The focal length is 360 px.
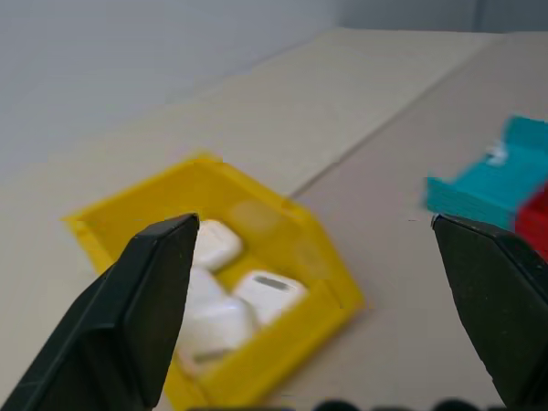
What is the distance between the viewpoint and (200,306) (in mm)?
233

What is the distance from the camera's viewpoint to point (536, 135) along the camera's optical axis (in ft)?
1.12

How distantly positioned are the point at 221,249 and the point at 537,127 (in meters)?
0.32

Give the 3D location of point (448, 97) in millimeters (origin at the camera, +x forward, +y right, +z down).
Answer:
(492, 244, -152)

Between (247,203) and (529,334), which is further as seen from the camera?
(247,203)

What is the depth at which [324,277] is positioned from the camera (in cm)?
20.6

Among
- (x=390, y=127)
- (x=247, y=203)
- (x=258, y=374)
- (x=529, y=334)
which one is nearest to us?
(x=529, y=334)

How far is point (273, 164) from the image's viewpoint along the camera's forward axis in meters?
0.43

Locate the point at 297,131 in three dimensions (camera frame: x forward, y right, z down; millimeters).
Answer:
(487, 32, -100)

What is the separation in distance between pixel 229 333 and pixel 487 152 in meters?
0.32

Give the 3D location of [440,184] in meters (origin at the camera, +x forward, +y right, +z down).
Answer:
(0.285, 0.134, -0.017)

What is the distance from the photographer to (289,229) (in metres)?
0.21

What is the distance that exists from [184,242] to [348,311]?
0.14 m

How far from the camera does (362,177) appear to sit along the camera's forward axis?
0.37 meters

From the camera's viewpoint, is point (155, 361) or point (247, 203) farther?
point (247, 203)

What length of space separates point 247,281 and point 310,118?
338 millimetres

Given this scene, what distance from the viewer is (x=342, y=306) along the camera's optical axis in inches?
7.92

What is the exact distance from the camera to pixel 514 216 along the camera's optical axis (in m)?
0.25

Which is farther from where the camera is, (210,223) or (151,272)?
(210,223)

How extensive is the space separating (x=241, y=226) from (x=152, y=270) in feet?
0.67

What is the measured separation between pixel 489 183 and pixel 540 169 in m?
0.05

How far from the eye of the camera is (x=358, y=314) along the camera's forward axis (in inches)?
9.09

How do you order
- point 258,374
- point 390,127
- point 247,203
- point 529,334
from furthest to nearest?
1. point 390,127
2. point 247,203
3. point 258,374
4. point 529,334
